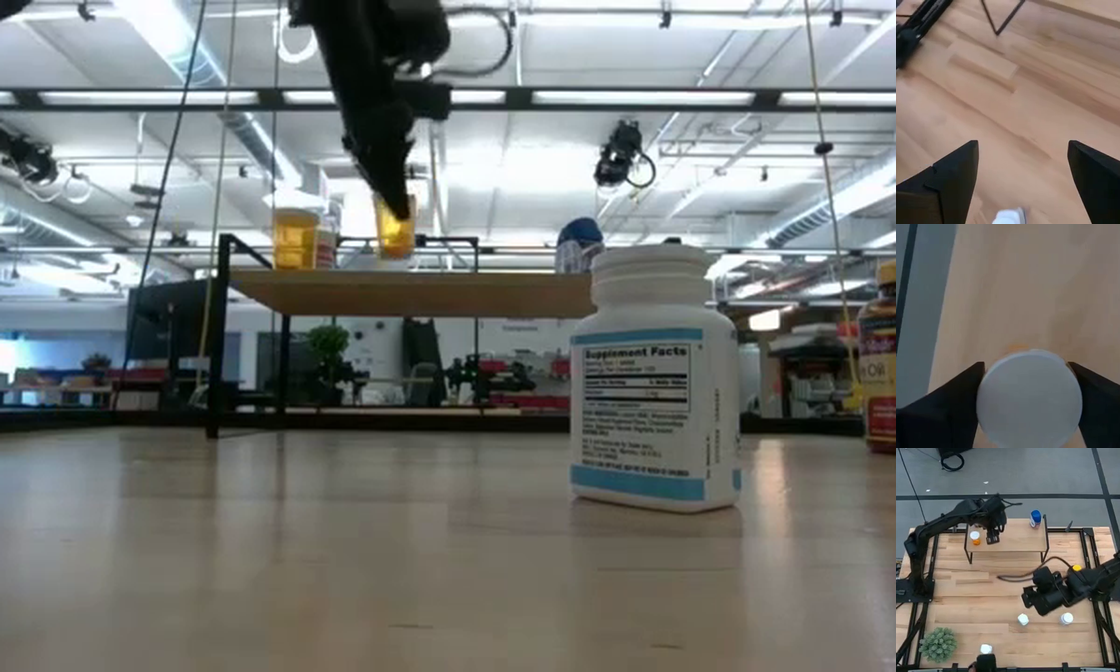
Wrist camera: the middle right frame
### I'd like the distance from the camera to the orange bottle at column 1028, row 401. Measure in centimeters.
About 8 cm

